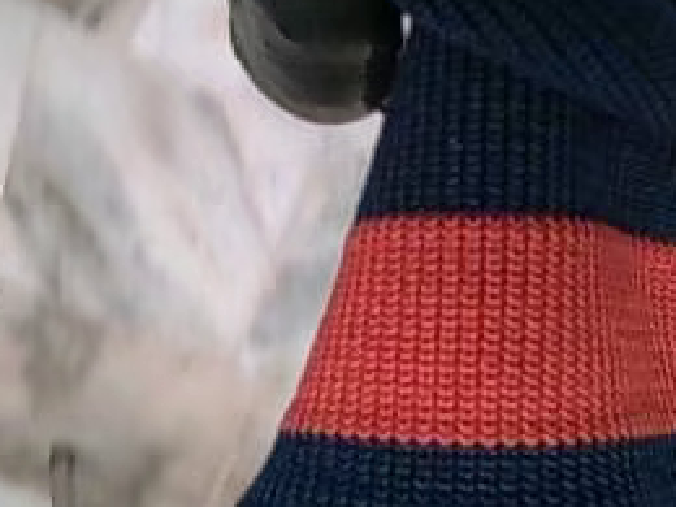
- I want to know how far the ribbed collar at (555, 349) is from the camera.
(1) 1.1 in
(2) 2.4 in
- (2)
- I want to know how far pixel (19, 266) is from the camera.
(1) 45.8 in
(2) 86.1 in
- (1)
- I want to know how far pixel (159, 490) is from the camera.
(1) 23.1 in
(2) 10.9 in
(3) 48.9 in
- (3)
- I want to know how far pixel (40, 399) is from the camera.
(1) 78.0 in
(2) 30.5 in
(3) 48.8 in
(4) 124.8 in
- (3)
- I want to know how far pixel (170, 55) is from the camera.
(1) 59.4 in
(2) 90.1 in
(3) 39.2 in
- (3)
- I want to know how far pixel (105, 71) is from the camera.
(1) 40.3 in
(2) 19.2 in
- (1)
